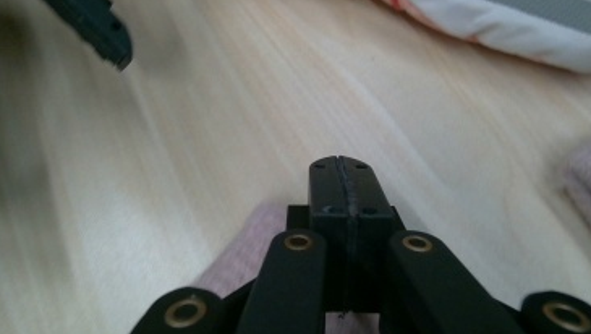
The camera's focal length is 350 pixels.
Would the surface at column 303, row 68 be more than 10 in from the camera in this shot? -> no
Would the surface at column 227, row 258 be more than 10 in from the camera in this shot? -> no
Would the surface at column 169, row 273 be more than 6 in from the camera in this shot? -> no
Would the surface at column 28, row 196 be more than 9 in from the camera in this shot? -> no
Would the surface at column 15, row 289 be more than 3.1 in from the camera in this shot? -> yes
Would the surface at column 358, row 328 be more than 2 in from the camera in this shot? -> yes
